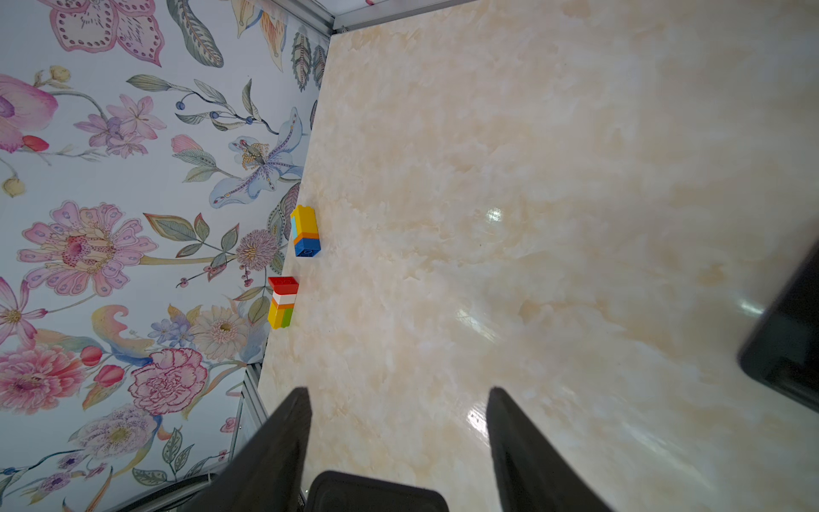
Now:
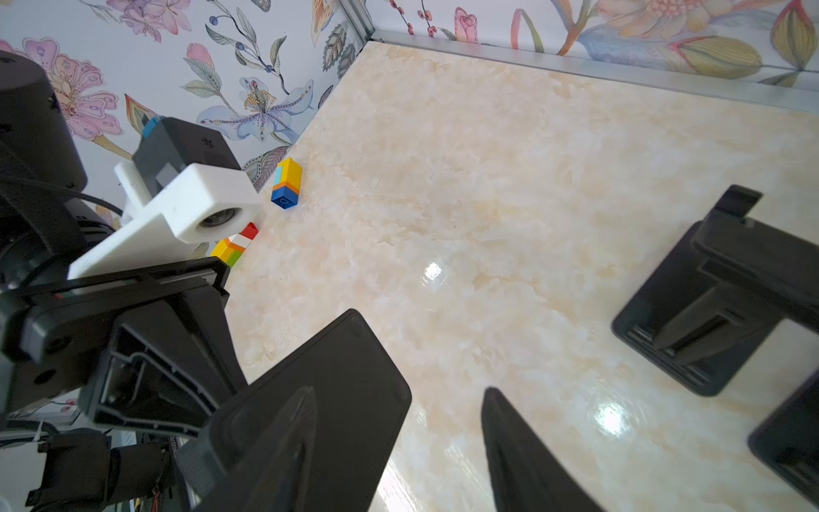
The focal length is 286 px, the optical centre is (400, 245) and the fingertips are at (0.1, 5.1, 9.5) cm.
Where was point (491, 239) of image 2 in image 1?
[528, 253]
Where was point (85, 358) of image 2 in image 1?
out of view
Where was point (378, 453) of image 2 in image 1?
out of view
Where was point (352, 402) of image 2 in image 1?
out of view
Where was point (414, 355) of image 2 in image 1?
[474, 407]
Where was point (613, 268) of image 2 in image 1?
[721, 268]
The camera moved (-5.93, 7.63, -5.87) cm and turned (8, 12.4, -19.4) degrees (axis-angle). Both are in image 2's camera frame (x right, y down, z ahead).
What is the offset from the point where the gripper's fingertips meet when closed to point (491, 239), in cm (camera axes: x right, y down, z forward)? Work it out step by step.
Match in image 1: (528, 253)
Lens distortion: small
Corrected for the turn = (528, 253) rotated by (-8, -12.4, 19.4) degrees = (446, 321)
Parallax in y = 321 - 239 = 82 px
Pixels from centre = 321 - 245 = 76 px
Depth = (focal length * move down - pixels from centre * move ahead) / parallax = (286 * 7.63 - 76 * (-5.87)) / 82 = (2182.18 - (-446.12)) / 82 = 2628.3 / 82 = 32.1 cm
Right of the camera = (x - centre x) * depth / focal length = (491 - 400) * 32.1 / 286 = 10.2 cm
Down from the camera = (y - centre y) * depth / focal length = (239 - 245) * 32.1 / 286 = -0.7 cm
Offset = (right, down, depth) - fingertips = (10.2, -0.7, 32.1) - (0.1, 5.1, 9.5) = (10.1, -5.8, 22.6) cm
Between the fingers? no
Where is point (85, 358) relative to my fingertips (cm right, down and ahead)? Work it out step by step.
Match in image 1: out of view, so can't triangulate
Depth ≈ 12.6 cm
Right of the camera ≈ -13.9 cm
Down from the camera ≈ 4.7 cm
Offset = (right, down, depth) - fingertips = (-13.9, 4.7, 12.6) - (0.1, 5.1, 9.5) = (-14.0, -0.4, 3.1) cm
Between the fingers? no
